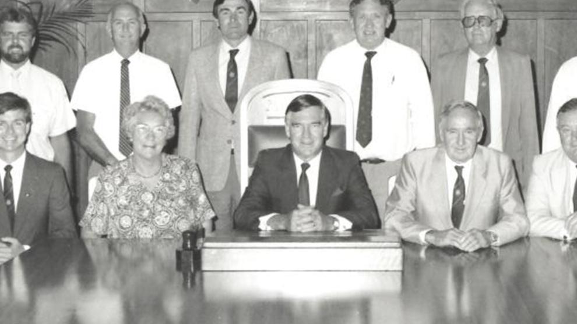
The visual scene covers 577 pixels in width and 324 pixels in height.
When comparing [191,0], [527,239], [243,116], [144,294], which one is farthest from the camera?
[191,0]

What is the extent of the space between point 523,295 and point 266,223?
4.80 ft

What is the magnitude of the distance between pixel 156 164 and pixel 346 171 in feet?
2.66

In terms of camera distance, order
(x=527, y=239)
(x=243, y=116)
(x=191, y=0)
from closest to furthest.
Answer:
1. (x=527, y=239)
2. (x=243, y=116)
3. (x=191, y=0)

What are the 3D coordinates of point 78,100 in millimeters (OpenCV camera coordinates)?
(-1177, -343, 5101)

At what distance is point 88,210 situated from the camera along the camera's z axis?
3.75 metres

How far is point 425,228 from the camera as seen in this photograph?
10.9 feet

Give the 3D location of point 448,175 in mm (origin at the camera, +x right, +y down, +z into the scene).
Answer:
(654, 55, 3693)

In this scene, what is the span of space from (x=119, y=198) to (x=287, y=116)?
78 centimetres

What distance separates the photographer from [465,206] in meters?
3.64

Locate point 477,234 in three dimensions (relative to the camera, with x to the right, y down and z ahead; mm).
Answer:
(652, 249, 3113)

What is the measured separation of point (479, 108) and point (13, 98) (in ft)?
7.93

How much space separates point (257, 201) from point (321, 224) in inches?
17.8

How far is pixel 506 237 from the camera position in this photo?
325 centimetres

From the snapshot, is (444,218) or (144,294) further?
(444,218)

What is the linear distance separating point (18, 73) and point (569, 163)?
292 cm

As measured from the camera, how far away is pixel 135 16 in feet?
16.7

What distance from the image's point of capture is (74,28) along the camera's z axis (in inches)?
246

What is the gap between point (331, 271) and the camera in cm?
269

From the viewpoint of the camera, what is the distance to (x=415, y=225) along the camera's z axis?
11.1 feet

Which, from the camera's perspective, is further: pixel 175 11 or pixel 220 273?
pixel 175 11

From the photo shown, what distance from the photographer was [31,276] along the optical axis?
2693 millimetres

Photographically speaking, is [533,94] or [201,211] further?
[533,94]
